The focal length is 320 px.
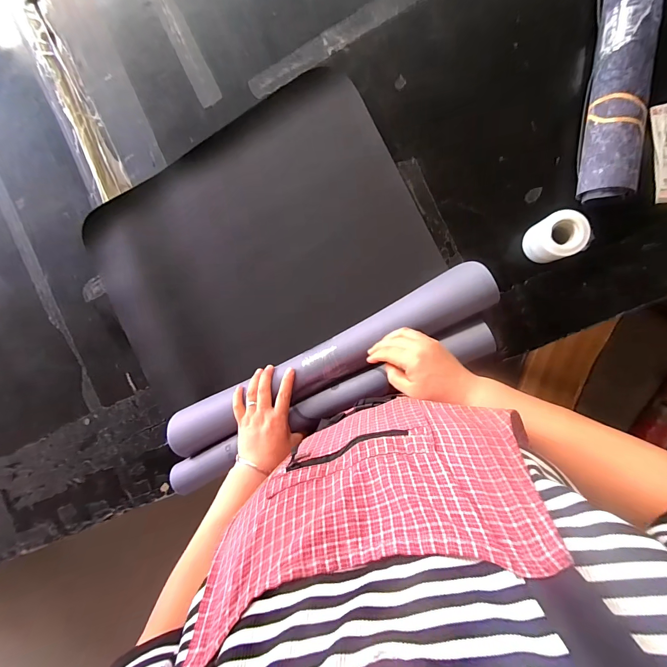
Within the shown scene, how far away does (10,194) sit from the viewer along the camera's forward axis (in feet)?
2.194

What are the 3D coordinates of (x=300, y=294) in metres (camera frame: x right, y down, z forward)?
(-0.060, -0.072, 0.604)

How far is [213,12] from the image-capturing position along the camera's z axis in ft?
1.928

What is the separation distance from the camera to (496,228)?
1.731 ft

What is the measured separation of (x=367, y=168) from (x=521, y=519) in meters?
0.535

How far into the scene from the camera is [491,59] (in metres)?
0.507

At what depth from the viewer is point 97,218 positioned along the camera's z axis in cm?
62.5

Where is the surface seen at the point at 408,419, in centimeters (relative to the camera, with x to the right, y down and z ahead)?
(7.6, 8.7, 32.5)

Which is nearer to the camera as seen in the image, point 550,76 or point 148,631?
point 148,631

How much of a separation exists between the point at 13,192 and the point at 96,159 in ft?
0.662

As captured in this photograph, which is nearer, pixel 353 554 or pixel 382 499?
pixel 353 554

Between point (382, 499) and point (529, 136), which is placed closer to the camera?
point (382, 499)

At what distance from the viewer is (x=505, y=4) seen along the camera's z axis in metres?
0.489

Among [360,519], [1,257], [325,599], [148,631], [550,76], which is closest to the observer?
[325,599]

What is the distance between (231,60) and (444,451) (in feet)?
2.382

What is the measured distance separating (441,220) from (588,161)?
209mm

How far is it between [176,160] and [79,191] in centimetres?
21.7

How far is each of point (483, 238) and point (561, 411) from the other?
0.301 metres

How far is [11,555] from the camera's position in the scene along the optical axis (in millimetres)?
787

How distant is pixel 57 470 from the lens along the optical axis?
0.702 m

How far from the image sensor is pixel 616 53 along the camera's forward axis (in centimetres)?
44.0

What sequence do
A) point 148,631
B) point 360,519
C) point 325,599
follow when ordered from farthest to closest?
point 148,631
point 360,519
point 325,599

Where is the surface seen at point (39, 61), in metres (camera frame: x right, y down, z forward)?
(-0.564, -0.523, 0.635)
